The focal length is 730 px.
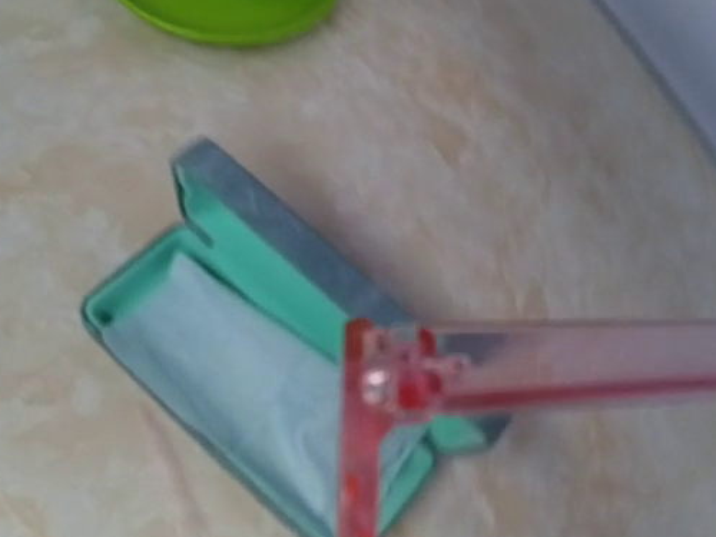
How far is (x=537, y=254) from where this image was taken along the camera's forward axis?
40.2 cm

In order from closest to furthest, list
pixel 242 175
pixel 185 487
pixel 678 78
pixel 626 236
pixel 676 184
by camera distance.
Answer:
pixel 242 175, pixel 185 487, pixel 626 236, pixel 676 184, pixel 678 78

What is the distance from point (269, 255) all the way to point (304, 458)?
9.7cm

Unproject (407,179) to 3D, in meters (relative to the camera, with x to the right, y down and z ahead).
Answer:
(0.027, -0.049, 0.399)

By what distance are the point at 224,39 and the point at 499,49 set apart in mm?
187

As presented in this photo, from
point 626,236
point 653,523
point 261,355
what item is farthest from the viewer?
point 626,236

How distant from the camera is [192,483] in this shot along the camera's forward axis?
298mm

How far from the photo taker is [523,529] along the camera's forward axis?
13.01 inches

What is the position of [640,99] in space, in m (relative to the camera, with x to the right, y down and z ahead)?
(0.199, -0.118, 0.488)

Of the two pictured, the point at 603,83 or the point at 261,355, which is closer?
the point at 261,355

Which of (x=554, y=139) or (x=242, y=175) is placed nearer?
(x=242, y=175)

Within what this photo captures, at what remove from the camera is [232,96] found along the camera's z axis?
1.285 ft

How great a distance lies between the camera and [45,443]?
0.287m

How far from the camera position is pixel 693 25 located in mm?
498

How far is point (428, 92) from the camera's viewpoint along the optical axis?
43.2cm

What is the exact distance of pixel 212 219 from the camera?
12.65 inches

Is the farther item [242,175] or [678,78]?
[678,78]

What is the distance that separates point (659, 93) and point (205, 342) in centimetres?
37.1

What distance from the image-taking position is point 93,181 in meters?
0.346

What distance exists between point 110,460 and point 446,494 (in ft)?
0.492

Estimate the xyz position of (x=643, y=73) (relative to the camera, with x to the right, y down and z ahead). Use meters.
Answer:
(0.208, -0.140, 0.501)

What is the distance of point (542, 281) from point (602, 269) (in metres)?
0.043

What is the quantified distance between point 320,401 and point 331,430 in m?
0.014
